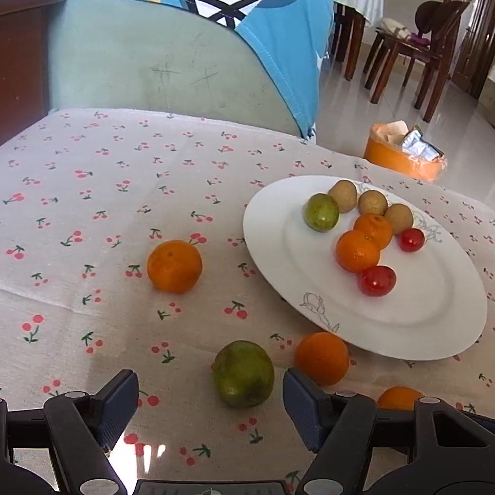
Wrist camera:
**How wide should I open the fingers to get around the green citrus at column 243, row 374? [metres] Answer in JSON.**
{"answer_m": 0.030}

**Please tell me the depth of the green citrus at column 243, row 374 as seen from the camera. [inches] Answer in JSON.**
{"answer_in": 6.8}

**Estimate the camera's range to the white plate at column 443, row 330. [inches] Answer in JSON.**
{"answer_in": 8.8}

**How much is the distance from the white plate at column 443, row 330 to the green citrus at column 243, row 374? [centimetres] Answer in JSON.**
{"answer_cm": 15.0}

